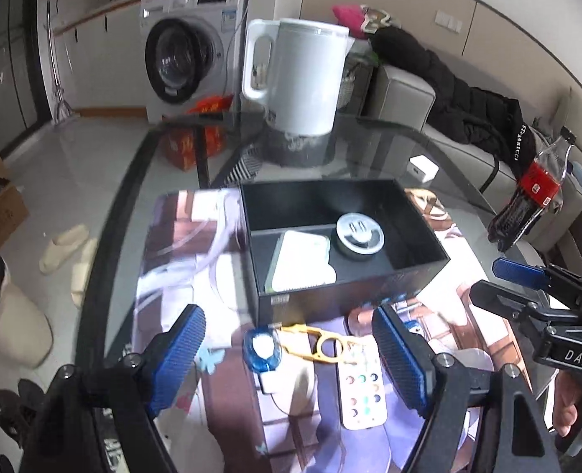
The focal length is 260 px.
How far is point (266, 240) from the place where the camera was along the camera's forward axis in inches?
11.03

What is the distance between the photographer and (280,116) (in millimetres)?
455

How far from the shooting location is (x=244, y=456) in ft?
0.463

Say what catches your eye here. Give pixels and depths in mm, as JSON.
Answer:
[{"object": "black box", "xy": [345, 290], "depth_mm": 189}]

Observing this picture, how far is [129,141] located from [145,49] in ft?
1.789

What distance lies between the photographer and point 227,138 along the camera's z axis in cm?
43.8

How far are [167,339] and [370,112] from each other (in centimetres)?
118.0

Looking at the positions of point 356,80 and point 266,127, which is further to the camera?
point 356,80

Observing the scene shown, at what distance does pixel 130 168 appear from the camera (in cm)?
35.8

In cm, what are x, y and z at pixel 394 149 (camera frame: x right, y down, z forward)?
(22.2, -18.6, 49.6)

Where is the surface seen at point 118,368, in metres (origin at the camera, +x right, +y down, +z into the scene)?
(-0.058, 0.044, 0.064)

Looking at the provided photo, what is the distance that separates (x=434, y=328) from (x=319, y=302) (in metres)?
0.146

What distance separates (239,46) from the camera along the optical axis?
925 mm

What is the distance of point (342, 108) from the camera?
1.035m

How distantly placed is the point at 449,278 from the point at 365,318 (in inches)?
6.17

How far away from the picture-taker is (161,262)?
24.7cm

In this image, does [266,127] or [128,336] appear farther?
[266,127]

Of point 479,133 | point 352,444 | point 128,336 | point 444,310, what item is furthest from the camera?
point 479,133
